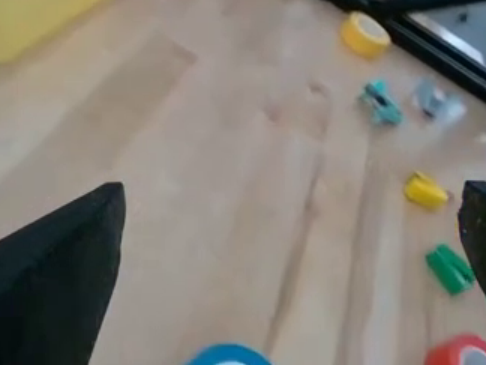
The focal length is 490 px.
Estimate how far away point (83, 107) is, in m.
0.35
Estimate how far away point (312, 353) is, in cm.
30.1
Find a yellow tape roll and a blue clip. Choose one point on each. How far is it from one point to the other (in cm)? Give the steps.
Yellow tape roll: at (366, 39), depth ≈ 60.0 cm
Blue clip: at (386, 114), depth ≈ 51.8 cm
Offset in the image plane ≈ 9.2 cm
Depth offset = 60.0 - 51.8 = 8.2 cm
Total distance = √(offset in the image plane² + depth offset²) = √(9.2² + 8.2²) = 12.3 cm
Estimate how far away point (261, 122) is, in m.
0.43
